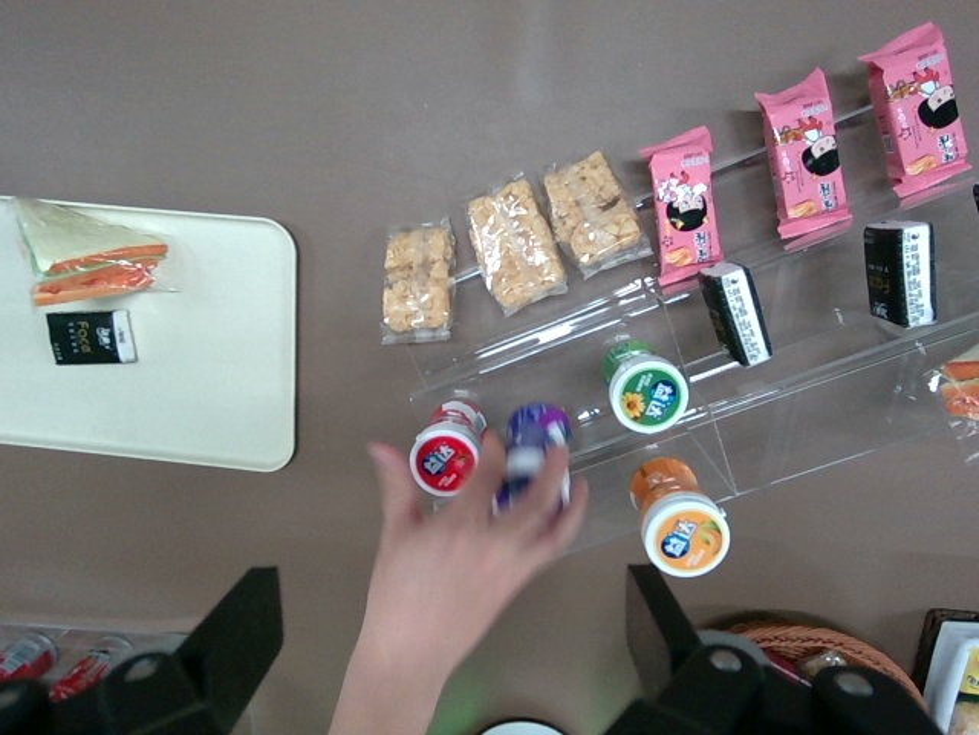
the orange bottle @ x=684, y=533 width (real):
1.9 in
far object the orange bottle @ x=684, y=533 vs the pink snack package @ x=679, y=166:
The pink snack package
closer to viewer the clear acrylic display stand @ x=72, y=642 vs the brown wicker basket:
The brown wicker basket
